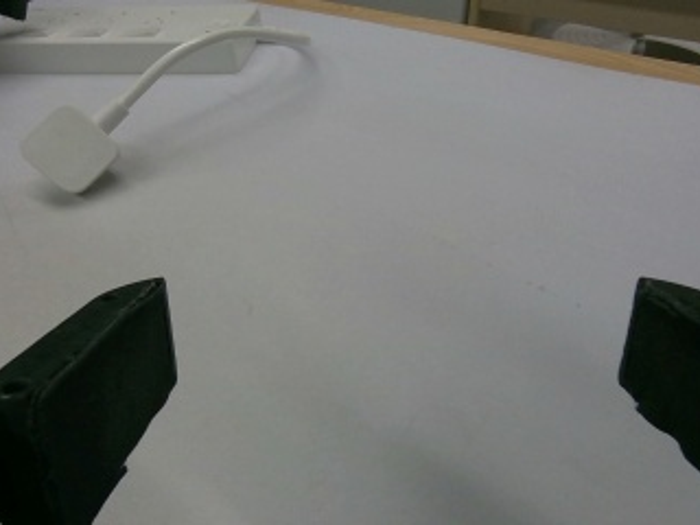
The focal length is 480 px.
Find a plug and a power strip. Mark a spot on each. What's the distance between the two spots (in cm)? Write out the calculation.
Plug: at (68, 147), depth ~ 24.2 cm
Power strip: at (68, 38), depth ~ 36.4 cm
Gap in the image plane ~ 13.6 cm
Depth gap = 36.4 - 24.2 = 12.2 cm
Total distance = sqrt(gap in the image plane**2 + depth gap**2) = sqrt(13.6**2 + 12.2**2) = 18.3 cm
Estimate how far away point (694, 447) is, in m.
0.079
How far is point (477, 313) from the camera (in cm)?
18.5
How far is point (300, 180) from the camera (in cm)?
25.5
